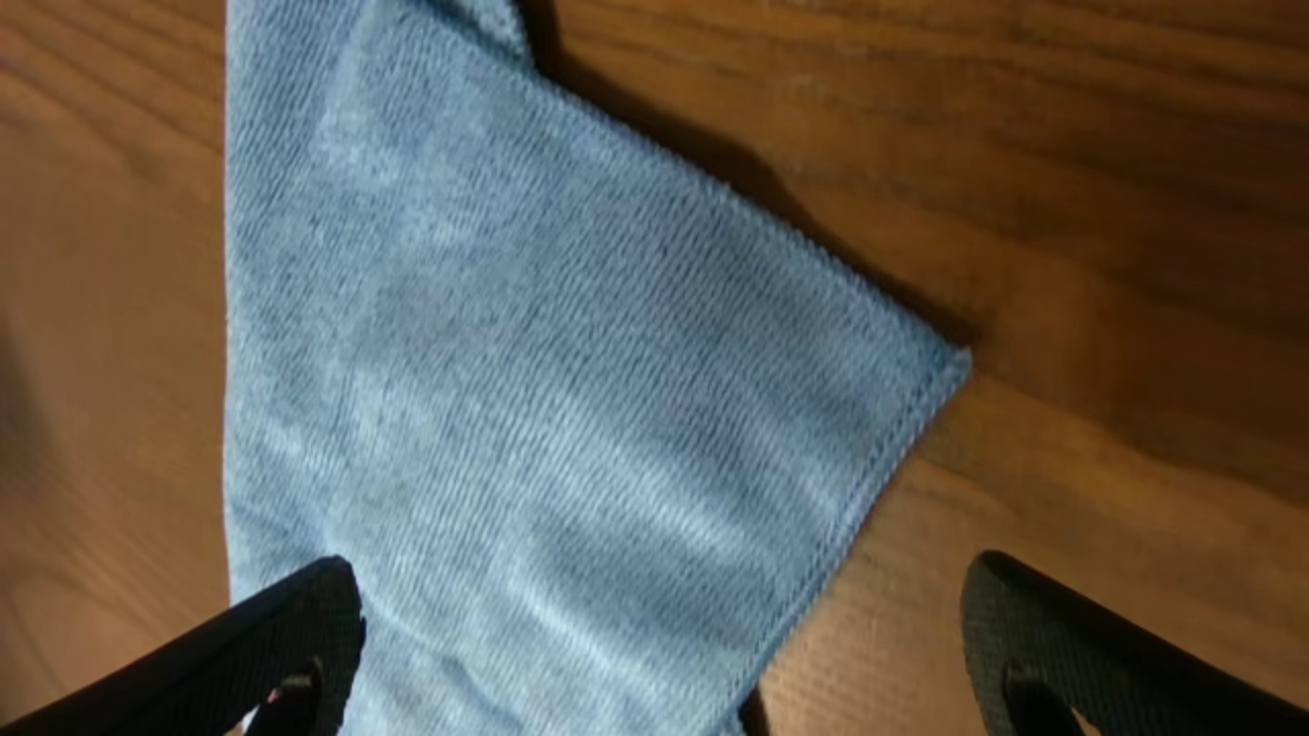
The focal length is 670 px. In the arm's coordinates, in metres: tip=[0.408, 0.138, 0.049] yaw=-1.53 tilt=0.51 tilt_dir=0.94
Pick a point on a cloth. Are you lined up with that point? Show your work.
Cloth: at (583, 399)
Going straight down, the gripper lands at: (751, 497)
Error right in the image ≈ -0.036 m
Error up in the image ≈ 0.020 m
Image right, in the arm's axes = (cos(yaw), sin(yaw)) = (cos(-1.53), sin(-1.53)) = (0.041, -0.999)
Image up, in the arm's axes = (-sin(yaw), cos(yaw)) = (0.999, 0.041)
Move = error right × image right + error up × image up = -0.036 × (0.041, -0.999) + 0.020 × (0.999, 0.041) = (0.019, 0.037) m
Goal = tip + move = (0.408, 0.138) + (0.019, 0.037) = (0.427, 0.175) m
Length of the move = √(0.019² + 0.037²) = 0.042 m
Lined up (within 0.02 m)? 0.042 ≥ 0.02, so no
